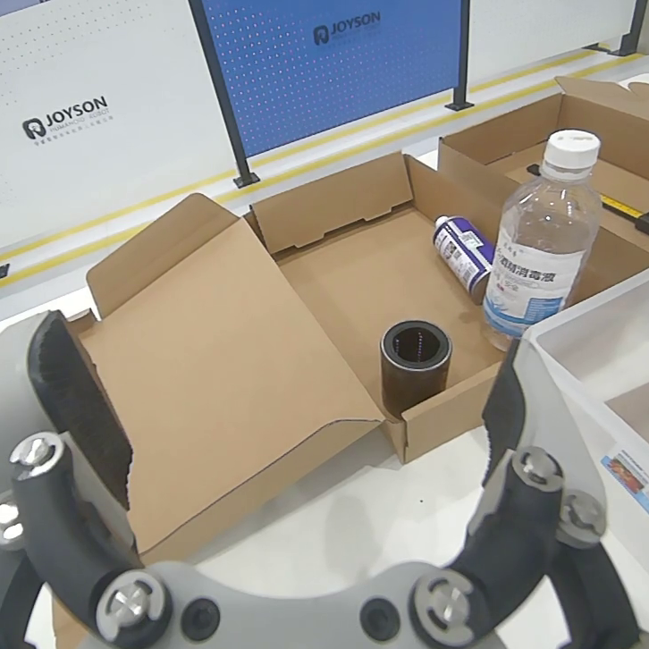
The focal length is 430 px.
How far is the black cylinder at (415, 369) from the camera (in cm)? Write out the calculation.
Physical size ~ 4.7 cm
Opposite edges: (380, 369), (448, 369)
Size in pixels = 448 - 380 = 68 px
Distance = focal length * physical size / size in pixels = 430 * 4.7 / 68 = 29.7 cm
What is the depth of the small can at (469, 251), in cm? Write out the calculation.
Physical size ~ 4.4 cm
Opposite edges: (448, 268), (486, 239)
Size in pixels = sqrt((486 - 448)**2 + (268 - 239)**2) = 48 px
Distance = focal length * physical size / size in pixels = 430 * 4.4 / 48 = 39.4 cm
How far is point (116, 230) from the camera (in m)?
2.337
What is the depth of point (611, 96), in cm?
60.1
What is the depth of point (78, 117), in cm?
204.4
